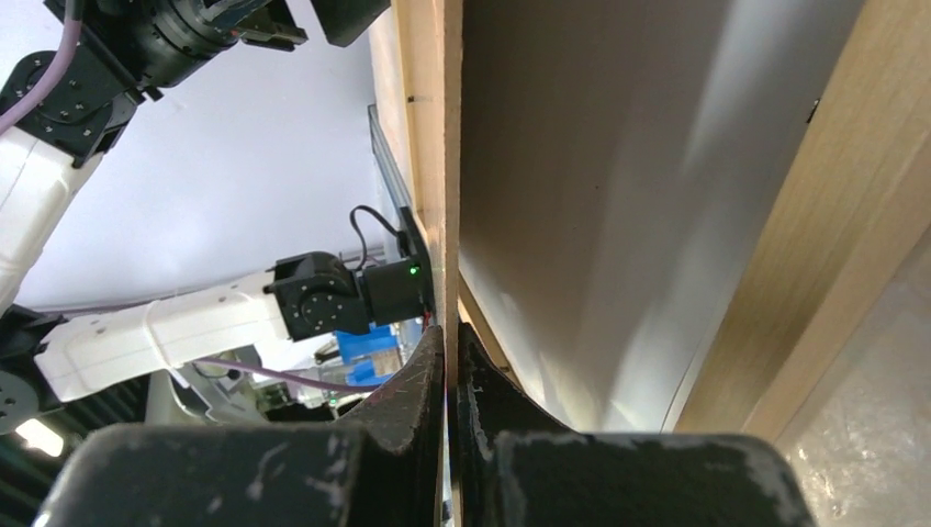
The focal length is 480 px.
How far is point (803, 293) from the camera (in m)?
0.095
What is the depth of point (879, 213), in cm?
7.8
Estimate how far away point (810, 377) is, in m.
0.097
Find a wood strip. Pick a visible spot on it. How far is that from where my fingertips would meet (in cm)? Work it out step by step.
Where the fingertips would meet: pixel (453, 332), depth ≈ 14.9 cm
Wood strip: pixel (848, 219), depth ≈ 8.4 cm
Ahead = object depth - fingertip depth = 8.4 - 14.9 = -6.5 cm
Right of the fingertips ≈ 7.2 cm
Down from the fingertips ≈ -2.9 cm
Distance = √(ahead² + right² + down²) = √((-6.5)² + 7.2² + (-2.9)²) = 10.1 cm
